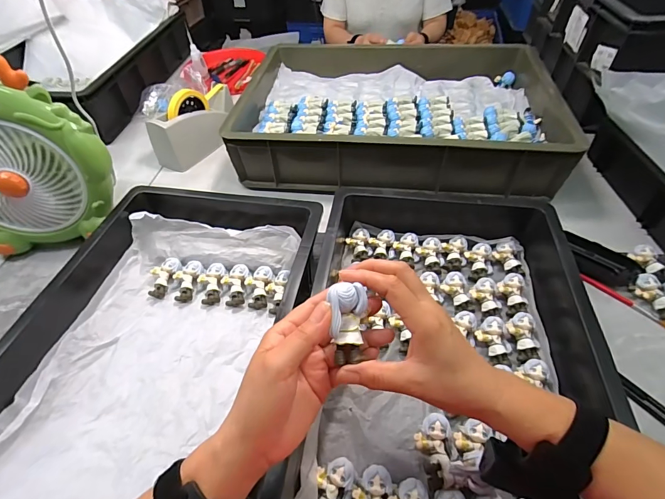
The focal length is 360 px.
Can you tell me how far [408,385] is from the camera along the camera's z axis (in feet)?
0.87

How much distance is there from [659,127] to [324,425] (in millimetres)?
569

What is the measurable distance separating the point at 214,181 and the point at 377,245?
0.34 meters

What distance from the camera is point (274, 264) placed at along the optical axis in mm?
512

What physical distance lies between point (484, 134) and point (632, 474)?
51.1 centimetres

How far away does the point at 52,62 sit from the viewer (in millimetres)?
904

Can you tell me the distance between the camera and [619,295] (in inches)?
18.52

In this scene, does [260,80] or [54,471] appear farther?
[260,80]

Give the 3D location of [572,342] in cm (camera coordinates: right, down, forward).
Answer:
(27.5, 10.6, 42.1)

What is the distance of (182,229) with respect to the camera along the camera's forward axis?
0.54 meters

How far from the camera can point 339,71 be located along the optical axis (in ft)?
2.65

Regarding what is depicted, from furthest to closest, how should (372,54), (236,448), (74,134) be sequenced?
(372,54) > (74,134) > (236,448)

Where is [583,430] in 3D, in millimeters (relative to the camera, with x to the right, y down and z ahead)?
(176, 127, 260)

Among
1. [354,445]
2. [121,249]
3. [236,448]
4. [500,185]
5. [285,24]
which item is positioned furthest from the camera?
[285,24]

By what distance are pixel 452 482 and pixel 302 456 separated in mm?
139

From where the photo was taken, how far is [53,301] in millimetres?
412

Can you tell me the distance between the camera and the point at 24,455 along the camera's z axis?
1.214 ft

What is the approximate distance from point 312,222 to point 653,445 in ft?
1.23

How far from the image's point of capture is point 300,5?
180.9 cm

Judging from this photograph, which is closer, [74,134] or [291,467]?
[291,467]

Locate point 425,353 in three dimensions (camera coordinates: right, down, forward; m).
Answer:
(0.067, 0.075, 0.263)

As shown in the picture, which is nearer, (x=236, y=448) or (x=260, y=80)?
(x=236, y=448)

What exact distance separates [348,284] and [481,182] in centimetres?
42.1
